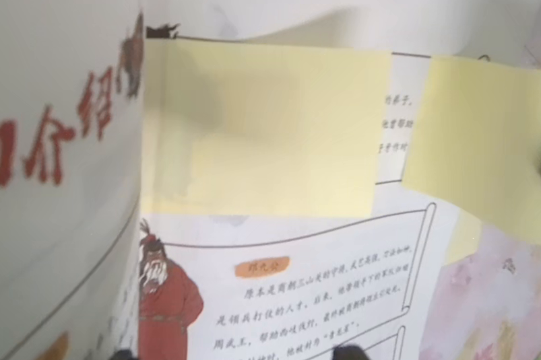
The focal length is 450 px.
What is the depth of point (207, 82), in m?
0.13
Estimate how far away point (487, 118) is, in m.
0.16
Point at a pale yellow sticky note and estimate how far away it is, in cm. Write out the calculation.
Location: (495, 115)
Edges: (486, 222), (508, 67)
Size in the image = sqrt((508 - 486)^2 + (222 - 67)^2) = 157 px
True size: about 5.1 cm
Distance from the camera = focal length * true size / size in the image = 450 * 5.1 / 157 = 14.6 cm
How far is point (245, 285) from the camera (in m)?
0.17
